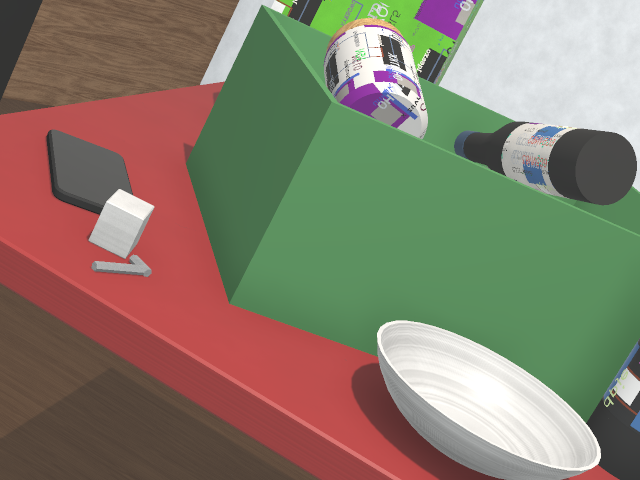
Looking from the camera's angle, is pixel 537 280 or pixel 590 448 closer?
pixel 590 448

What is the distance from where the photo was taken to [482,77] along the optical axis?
3.894 m

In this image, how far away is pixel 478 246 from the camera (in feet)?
3.016

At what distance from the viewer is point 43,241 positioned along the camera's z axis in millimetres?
837

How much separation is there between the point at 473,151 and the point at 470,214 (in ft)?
0.836

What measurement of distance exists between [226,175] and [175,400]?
5.464 feet

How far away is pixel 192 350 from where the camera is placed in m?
0.792

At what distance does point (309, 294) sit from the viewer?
906 millimetres

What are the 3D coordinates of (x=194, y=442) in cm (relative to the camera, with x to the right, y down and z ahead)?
(-26.0, 41.9, 249.3)

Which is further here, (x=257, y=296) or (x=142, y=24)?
(x=142, y=24)

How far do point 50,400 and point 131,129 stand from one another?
1314 millimetres

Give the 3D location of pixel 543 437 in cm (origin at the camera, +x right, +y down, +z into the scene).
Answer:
(16.7, 14.7, 89.9)

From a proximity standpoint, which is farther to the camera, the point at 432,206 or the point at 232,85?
the point at 232,85

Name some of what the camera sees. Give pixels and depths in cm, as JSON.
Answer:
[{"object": "phone", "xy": [84, 171], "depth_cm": 98.0}, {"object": "block", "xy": [121, 223], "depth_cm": 86.9}]

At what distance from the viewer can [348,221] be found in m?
0.888

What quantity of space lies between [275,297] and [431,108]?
36.2cm

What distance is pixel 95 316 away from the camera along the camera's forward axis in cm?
80.1

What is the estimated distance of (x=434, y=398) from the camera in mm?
905
